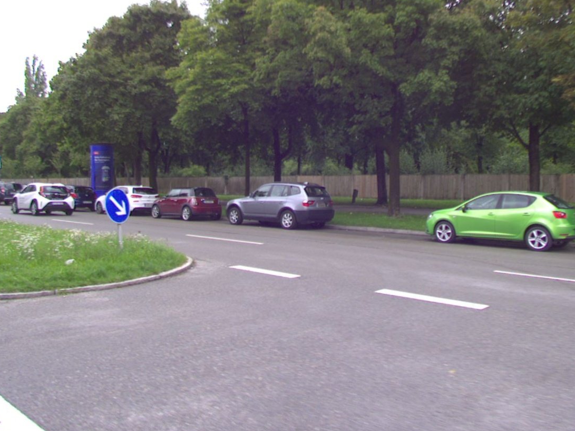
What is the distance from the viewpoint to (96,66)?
26647mm

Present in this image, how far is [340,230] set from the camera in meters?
19.0

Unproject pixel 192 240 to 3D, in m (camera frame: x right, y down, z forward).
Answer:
(-2.50, 0.62, 13.95)

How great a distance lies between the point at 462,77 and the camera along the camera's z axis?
2112cm

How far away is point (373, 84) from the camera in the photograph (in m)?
19.1

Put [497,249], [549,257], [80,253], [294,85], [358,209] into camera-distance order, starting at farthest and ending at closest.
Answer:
[358,209] > [294,85] > [497,249] > [549,257] > [80,253]

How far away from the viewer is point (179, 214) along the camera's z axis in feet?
74.8

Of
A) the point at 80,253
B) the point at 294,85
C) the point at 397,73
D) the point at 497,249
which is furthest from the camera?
the point at 294,85

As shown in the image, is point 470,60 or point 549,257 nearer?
point 549,257

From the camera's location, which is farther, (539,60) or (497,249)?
(539,60)

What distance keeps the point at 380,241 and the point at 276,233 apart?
375 centimetres

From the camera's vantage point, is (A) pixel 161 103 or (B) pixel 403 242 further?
(A) pixel 161 103

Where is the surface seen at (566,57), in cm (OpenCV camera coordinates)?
(816, -447, 1488)

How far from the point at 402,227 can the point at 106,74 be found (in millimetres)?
17420

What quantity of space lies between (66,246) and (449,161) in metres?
32.4

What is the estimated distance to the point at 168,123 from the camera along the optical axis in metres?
28.9

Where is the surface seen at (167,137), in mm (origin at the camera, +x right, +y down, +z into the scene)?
(-9197, -5890, 40518)

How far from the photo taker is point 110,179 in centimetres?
3465

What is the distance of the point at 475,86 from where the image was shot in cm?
1995

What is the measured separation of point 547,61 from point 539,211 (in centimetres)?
809

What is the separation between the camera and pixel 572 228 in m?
12.3

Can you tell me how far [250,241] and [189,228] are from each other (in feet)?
16.3

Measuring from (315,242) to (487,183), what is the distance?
24620 mm
